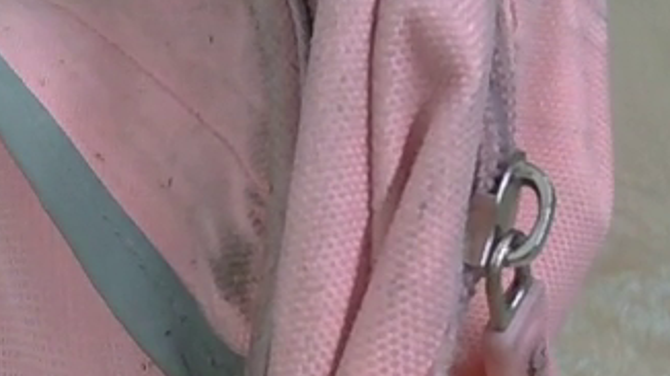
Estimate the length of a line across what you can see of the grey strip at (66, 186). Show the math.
Physical span ≈ 1.2 cm
Edges: (43, 205), (90, 168)
Span in the image = √((90 − 43)² + (205 − 168)²) = 60 px
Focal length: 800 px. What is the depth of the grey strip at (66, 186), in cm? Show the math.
Depth = focal length × physical span ÷ span in the image = 800 × 1.2 ÷ 60 = 16.0 cm
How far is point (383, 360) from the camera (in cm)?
7.4
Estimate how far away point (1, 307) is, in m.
0.16
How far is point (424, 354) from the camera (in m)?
0.07
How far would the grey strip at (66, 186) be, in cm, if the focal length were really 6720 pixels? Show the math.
Depth = focal length × physical span ÷ span in the image = 6720 × 1.2 ÷ 60 = 134.4 cm
